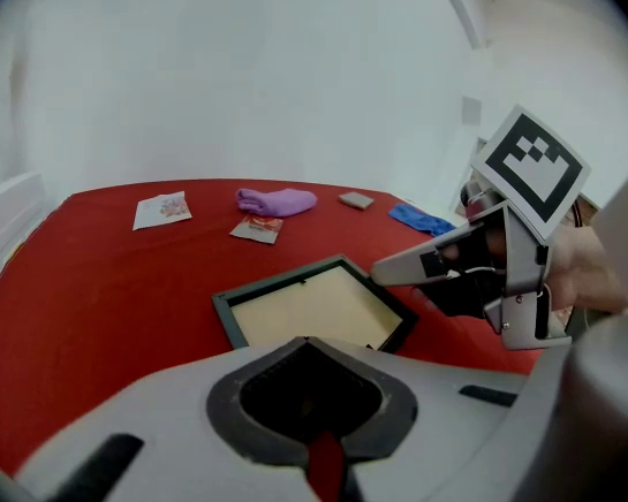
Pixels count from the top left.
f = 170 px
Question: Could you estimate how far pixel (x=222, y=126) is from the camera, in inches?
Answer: The depth is 13.2in.

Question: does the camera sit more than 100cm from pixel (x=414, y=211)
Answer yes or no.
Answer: no

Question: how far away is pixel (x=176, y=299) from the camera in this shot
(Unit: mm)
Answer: Somewhere near 116mm.

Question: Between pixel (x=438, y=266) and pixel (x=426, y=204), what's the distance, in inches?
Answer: Looks like 45.0in.

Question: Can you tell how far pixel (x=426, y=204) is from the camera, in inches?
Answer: I'd say 39.7in.

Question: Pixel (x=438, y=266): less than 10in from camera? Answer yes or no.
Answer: yes

